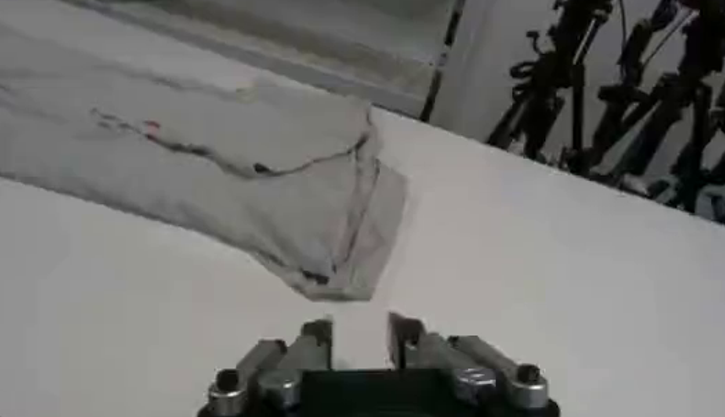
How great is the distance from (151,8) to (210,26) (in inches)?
8.15

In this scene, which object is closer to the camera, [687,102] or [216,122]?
[216,122]

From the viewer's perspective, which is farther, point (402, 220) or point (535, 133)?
point (535, 133)

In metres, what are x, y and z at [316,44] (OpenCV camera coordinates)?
(-0.129, -0.456, 1.303)

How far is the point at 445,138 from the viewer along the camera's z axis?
638 mm

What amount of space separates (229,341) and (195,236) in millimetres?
106

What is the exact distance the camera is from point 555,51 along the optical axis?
1.06 m

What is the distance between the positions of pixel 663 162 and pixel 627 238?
900mm

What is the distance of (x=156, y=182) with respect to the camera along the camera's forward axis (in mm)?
369

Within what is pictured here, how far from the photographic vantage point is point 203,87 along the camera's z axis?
57.7cm

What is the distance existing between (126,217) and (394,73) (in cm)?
99.5

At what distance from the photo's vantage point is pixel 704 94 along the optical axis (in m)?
1.03

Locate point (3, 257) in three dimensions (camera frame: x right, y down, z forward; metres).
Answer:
(-0.219, 0.030, 0.269)

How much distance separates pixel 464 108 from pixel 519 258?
112.9 centimetres

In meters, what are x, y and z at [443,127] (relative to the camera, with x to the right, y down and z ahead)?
(0.259, -0.256, 1.486)

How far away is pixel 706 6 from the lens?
956 mm

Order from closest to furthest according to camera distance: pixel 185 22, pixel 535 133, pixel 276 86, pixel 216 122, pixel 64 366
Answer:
1. pixel 64 366
2. pixel 216 122
3. pixel 276 86
4. pixel 535 133
5. pixel 185 22

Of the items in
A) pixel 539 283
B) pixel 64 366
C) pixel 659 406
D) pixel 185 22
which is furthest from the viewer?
pixel 185 22

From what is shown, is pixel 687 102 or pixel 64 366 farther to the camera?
pixel 687 102

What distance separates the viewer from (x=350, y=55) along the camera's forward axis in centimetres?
128.0

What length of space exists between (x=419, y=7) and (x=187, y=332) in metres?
1.26

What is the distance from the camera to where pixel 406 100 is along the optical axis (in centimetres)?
104.4

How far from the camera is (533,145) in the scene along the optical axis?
3.406 feet
